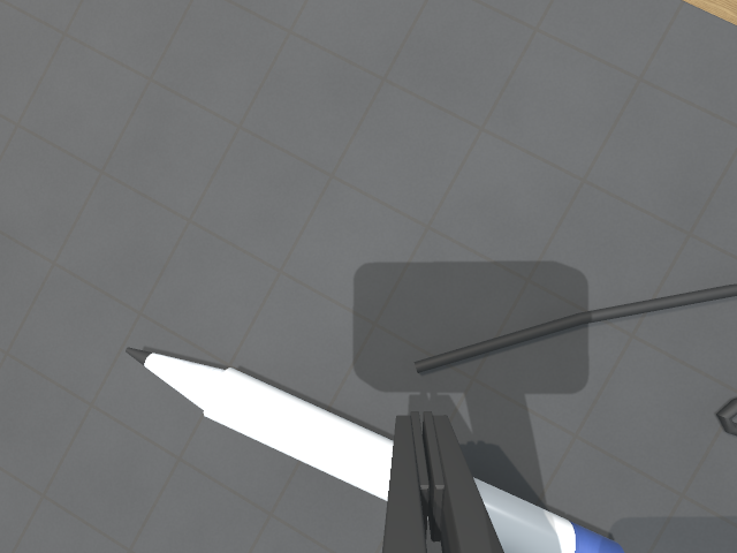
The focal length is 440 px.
Question: How far away from the viewer does the marker at pixel (350,449) sit? Use a full sentence.
Answer: The camera is separated from the marker at pixel (350,449) by 11.3 centimetres.

Question: What's the camera depth reading for the surface at (701,316)? Use a full sentence.
Answer: The picture puts the surface at (701,316) at a depth of 12.0 centimetres.

Question: So how far away from us is the surface at (380,527) in this picture? Use a full sentence.
Answer: The surface at (380,527) is at a depth of 12.6 centimetres.

Question: I'd like the distance from the camera to the surface at (632,259). Use a full sentence.
Answer: The depth of the surface at (632,259) is 12.1 centimetres.

